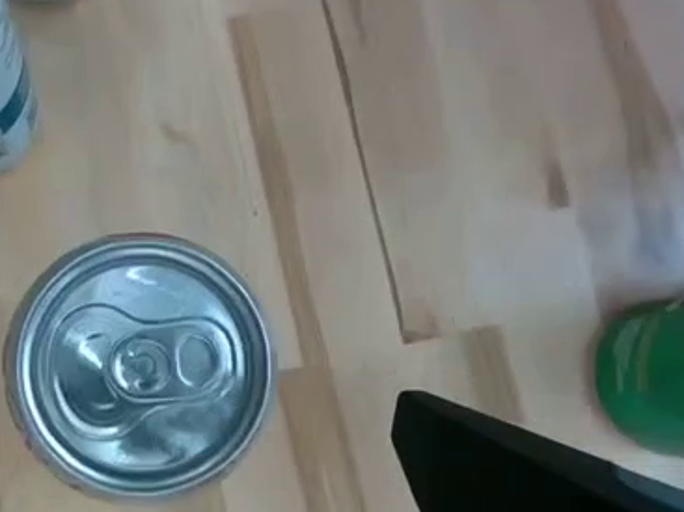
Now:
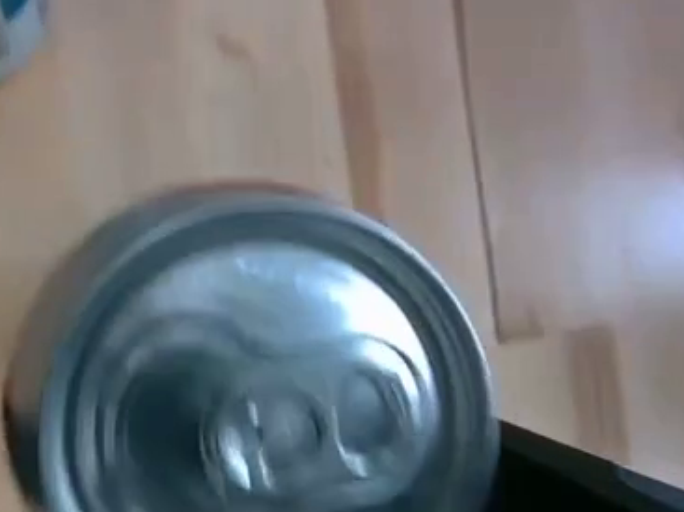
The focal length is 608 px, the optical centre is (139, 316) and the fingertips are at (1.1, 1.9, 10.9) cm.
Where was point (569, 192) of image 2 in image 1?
[453, 224]
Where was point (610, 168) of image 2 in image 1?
[484, 203]
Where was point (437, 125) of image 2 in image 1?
[338, 177]
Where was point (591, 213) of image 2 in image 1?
[473, 241]
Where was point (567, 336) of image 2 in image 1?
[462, 335]
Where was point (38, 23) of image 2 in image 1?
[28, 130]
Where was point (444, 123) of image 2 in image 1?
[344, 174]
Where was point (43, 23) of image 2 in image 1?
[32, 129]
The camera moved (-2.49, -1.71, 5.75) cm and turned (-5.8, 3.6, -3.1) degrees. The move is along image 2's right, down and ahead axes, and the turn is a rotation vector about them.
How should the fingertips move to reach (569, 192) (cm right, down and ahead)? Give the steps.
Same point in image 1: (453, 224)
Lens distortion: small
Without the rotation = (453, 224) rotated by (5.8, -3.6, 3.1) degrees = (417, 180)
Parallax in x = 417 - 569 = -152 px
Pixels from centre = 417 - 139 = 278 px
Depth = (focal length * move right - pixels from centre * move ahead) / parallax = (608 * (-2.49) - 278 * 5.75) / (-152) = (-1513.92 - 1598.5) / (-152) = -3112.42 / (-152) = 20.5 cm
Right of the camera: about 14.7 cm
Down from the camera: about -4.2 cm
Offset = (right, down, depth) - fingertips = (14.7, -4.2, 20.5) - (1.1, 1.9, 10.9) = (13.6, -6.1, 9.6) cm
Is that point where the fingertips would close? no
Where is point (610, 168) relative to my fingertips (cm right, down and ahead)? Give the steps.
Same point in image 1: (484, 203)
Lens distortion: small
Without the rotation = (484, 203) rotated by (5.8, -3.6, 3.1) degrees = (449, 161)
Parallax in x = 449 - 610 = -161 px
Pixels from centre = 449 - 139 = 310 px
Depth = (focal length * move right - pixels from centre * move ahead) / parallax = (608 * (-2.49) - 310 * 5.75) / (-161) = (-1513.92 - 1782.5) / (-161) = -3296.42 / (-161) = 20.5 cm
Right of the camera: about 16.1 cm
Down from the camera: about -5.1 cm
Offset = (right, down, depth) - fingertips = (16.1, -5.1, 20.5) - (1.1, 1.9, 10.9) = (15.0, -7.0, 9.6) cm
Is that point where the fingertips would close? no
